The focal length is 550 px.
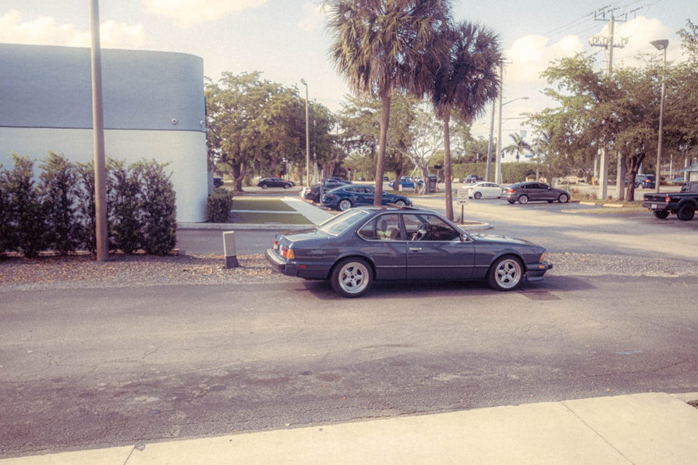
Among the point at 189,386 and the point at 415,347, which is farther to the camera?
the point at 415,347

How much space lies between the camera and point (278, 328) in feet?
22.2

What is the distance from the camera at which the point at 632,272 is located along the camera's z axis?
36.3 ft

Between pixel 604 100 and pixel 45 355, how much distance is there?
3432cm

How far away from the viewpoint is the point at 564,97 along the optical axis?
34.1 m

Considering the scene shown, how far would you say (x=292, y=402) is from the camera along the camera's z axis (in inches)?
179

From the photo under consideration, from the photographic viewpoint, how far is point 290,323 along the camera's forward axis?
22.9 feet

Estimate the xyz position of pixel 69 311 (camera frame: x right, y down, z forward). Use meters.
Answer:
(-3.76, 1.06, 7.34)

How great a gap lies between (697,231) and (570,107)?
15558mm

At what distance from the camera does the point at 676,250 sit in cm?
1505

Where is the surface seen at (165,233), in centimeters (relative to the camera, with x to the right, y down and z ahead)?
(-381, 3, 1130)

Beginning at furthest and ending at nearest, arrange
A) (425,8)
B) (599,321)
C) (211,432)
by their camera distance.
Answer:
(425,8) > (599,321) > (211,432)

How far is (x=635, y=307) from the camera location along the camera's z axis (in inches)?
320

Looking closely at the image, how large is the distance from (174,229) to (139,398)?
23.9 ft

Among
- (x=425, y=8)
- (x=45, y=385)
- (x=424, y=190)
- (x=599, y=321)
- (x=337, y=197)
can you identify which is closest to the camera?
(x=45, y=385)

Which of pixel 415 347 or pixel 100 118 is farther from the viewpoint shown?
pixel 100 118

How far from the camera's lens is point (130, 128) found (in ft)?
60.7

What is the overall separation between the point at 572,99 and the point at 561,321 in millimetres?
30072

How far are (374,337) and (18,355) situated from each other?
378 centimetres

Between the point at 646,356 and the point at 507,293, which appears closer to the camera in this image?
the point at 646,356

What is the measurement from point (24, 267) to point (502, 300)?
8364mm

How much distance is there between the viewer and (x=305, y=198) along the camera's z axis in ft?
117

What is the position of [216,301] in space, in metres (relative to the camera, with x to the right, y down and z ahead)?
(-1.95, 1.02, 8.04)
